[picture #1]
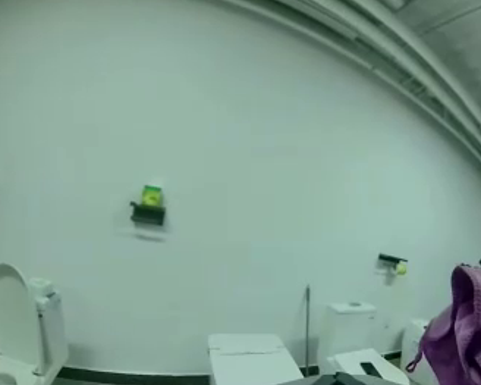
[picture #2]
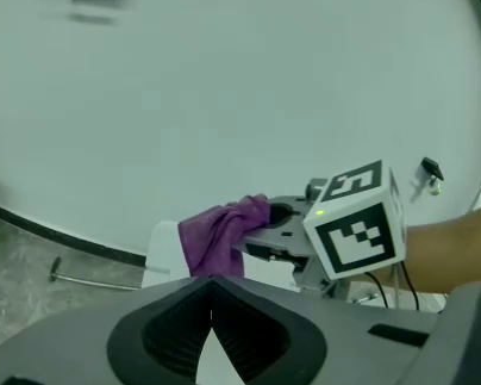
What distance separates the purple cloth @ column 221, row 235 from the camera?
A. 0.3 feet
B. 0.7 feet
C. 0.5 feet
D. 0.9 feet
B
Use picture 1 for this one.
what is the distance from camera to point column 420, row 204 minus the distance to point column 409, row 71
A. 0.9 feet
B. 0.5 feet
A
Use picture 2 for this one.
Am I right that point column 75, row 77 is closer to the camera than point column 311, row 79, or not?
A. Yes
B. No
A
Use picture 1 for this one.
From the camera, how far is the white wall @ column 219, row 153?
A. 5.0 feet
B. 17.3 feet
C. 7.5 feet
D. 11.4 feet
A
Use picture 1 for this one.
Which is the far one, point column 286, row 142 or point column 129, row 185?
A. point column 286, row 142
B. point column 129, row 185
A
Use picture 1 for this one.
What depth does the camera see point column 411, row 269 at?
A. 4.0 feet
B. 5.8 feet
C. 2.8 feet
B
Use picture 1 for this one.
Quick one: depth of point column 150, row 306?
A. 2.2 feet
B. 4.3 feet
B
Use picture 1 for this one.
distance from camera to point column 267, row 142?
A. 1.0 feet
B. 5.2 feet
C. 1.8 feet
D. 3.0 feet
B
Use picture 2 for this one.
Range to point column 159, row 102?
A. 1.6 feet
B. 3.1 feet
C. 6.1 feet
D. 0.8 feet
A
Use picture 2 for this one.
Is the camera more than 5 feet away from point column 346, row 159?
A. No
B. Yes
A
